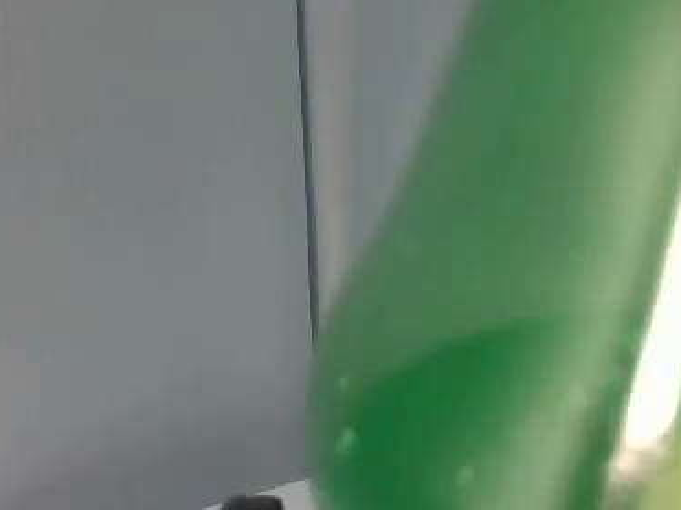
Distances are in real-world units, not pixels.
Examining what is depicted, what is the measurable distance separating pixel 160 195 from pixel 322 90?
0.06 metres

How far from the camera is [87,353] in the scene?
13.11 inches

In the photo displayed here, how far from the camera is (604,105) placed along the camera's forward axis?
0.39m

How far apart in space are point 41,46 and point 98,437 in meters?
0.12

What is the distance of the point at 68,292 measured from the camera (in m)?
0.32

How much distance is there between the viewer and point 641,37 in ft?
1.25

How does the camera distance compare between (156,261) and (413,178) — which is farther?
(413,178)

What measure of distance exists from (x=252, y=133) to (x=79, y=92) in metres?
0.05

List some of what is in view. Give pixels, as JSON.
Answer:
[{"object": "green bottle", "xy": [597, 356]}]

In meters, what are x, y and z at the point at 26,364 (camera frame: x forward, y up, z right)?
(0.325, -0.032, -0.092)

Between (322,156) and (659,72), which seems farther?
(659,72)

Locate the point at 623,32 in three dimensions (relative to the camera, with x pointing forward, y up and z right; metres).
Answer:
(0.380, 0.073, 0.092)

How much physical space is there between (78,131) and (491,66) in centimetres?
13.6

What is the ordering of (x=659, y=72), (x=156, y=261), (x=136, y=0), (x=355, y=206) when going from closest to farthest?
(x=136, y=0), (x=156, y=261), (x=355, y=206), (x=659, y=72)

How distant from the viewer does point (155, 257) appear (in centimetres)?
33.3

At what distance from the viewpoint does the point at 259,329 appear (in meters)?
0.36

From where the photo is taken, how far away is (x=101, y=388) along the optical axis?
0.34m

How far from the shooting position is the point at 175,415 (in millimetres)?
356
